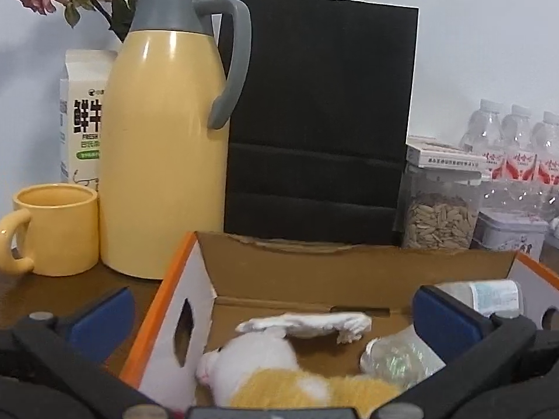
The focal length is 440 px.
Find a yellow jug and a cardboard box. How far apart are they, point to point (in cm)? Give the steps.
Yellow jug: pixel (168, 101), depth ~ 39.9 cm
Cardboard box: pixel (223, 280), depth ~ 39.4 cm
Offset in the image plane ~ 17.5 cm
Depth offset = 39.9 - 39.4 = 0.5 cm
Total distance = sqrt(offset in the image plane**2 + depth offset**2) = sqrt(17.5**2 + 0.5**2) = 17.5 cm
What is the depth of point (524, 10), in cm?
61.3
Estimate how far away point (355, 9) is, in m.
0.522
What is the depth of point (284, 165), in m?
0.562
